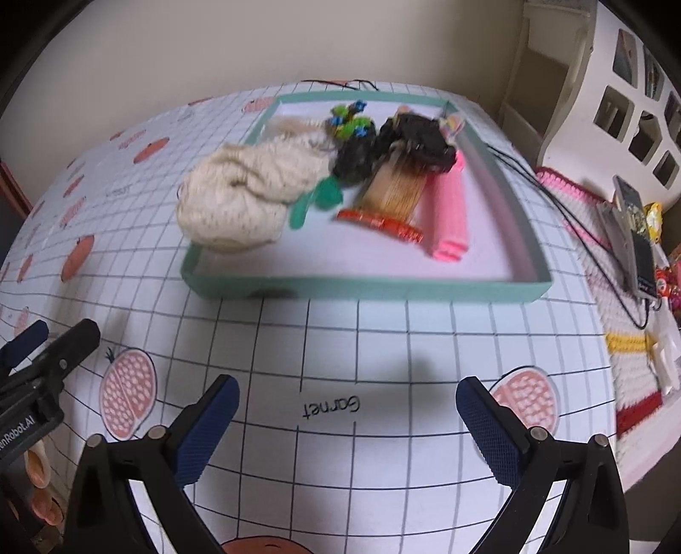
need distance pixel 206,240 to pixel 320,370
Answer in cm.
9.7 cm
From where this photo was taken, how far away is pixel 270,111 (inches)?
I'd say 9.5 in.
